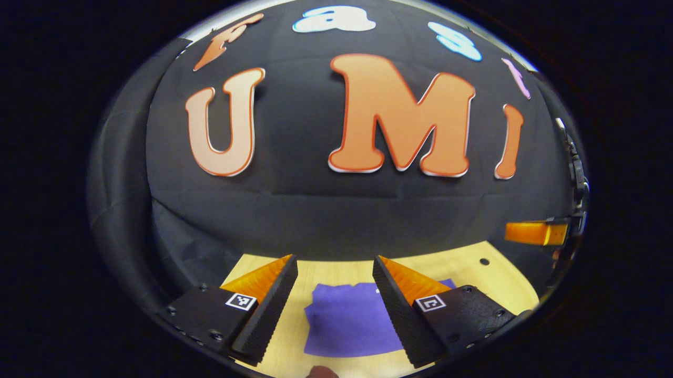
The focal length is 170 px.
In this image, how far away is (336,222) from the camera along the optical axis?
434mm

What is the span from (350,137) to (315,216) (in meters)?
0.236

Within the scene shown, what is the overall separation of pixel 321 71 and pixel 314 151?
0.192 metres

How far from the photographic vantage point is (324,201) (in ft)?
1.306

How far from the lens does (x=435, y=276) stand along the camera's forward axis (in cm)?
42.9

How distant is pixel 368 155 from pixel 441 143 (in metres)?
0.173

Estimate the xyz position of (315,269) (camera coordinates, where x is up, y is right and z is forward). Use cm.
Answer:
(-29.8, -6.9, 51.0)

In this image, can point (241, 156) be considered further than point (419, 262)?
No

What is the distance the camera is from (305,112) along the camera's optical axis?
291 mm

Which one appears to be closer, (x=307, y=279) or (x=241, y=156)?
(x=241, y=156)

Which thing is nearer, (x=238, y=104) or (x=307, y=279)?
(x=238, y=104)

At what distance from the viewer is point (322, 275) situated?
19.01 inches

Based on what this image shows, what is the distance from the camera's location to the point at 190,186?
38.3 cm

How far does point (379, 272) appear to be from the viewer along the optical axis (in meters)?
0.117

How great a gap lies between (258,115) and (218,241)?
52.8cm

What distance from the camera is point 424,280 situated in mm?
83

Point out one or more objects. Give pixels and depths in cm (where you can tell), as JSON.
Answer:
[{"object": "light wooden table", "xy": [473, 273]}, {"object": "purple garment", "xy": [347, 320]}, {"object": "black cloth wall", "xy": [336, 210], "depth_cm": 41.2}]

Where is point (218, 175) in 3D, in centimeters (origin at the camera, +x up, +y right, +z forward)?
(4.8, -30.6, 36.3)
